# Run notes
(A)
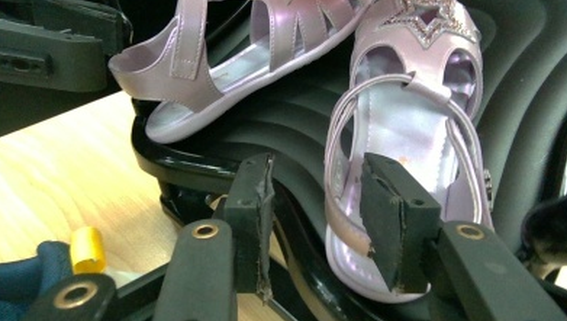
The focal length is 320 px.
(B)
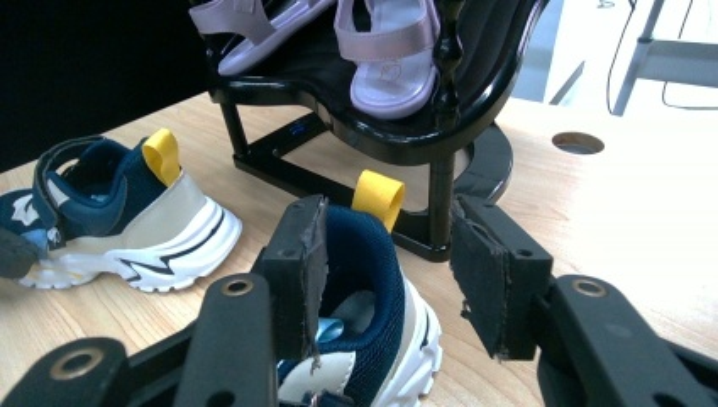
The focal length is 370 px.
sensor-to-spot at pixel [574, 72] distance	195 centimeters
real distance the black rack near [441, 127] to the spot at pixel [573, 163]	22 centimeters
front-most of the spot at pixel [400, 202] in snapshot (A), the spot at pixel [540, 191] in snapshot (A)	the spot at pixel [400, 202] in snapshot (A)
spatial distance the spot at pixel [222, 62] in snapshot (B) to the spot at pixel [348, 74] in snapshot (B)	12 centimeters
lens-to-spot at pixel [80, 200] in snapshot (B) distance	25 centimeters
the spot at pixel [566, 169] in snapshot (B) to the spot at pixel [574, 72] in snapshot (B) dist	199 centimeters
